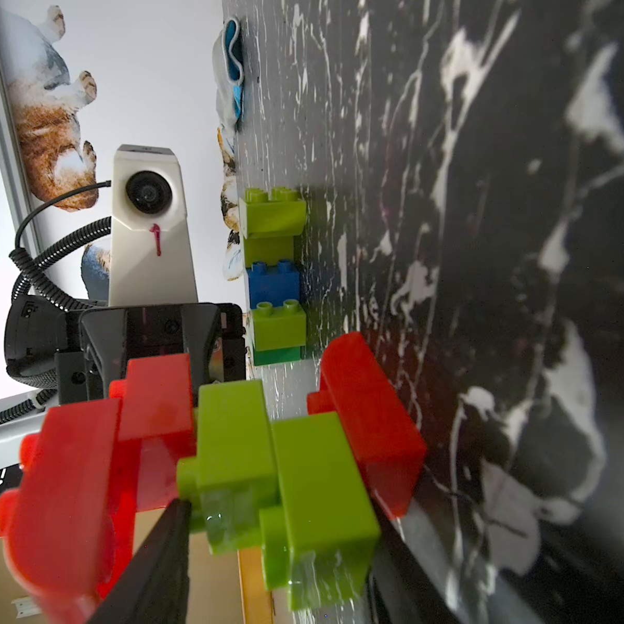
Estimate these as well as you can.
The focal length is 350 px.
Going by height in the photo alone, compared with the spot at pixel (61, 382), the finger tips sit lower.
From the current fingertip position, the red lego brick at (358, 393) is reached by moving 2 cm right, 3 cm up and 2 cm forward.
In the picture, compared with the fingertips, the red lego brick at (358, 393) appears higher.
